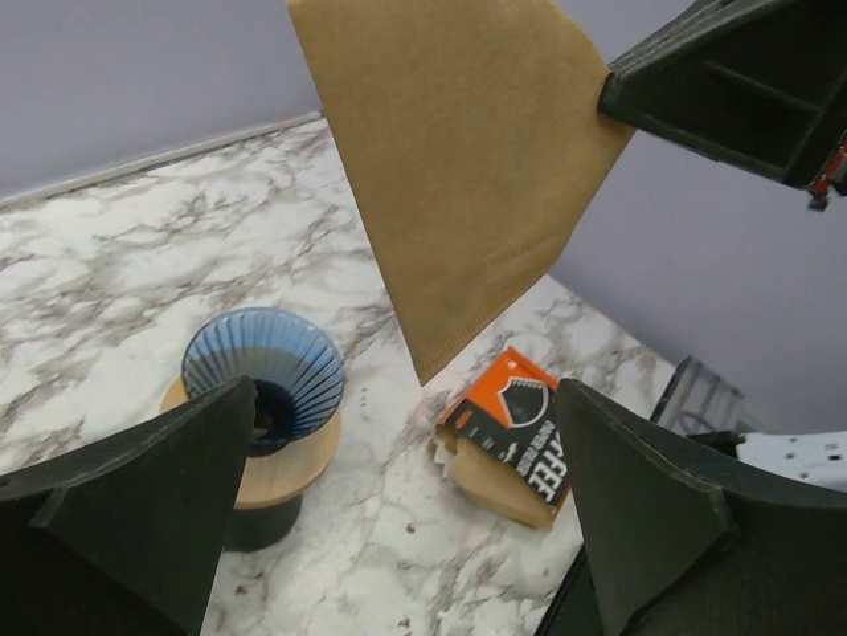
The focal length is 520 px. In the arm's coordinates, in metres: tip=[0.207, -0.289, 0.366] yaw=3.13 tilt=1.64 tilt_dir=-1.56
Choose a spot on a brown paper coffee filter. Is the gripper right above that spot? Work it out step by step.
Brown paper coffee filter: at (478, 149)
Where the gripper would land: below the image
Error right in the image: about 0.005 m
Error up in the image: about 0.039 m
Image right, in the arm's axes = (cos(yaw), sin(yaw)) = (cos(3.13), sin(3.13)) = (-1.000, 0.012)
Image up, in the arm's axes = (-sin(yaw), cos(yaw)) = (-0.012, -1.000)
Move = error right * image right + error up * image up = 0.005 * (-1.000, 0.012) + 0.039 * (-0.012, -1.000) = (-0.005, -0.039) m
New position = tip + move = (0.207, -0.289) + (-0.005, -0.039) = (0.202, -0.328) m
Length of the move = sqrt((-0.005)^2 + (-0.039)^2) = 0.039 m
Lined up (within 0.02 m)? 0.039 >= 0.02, so no
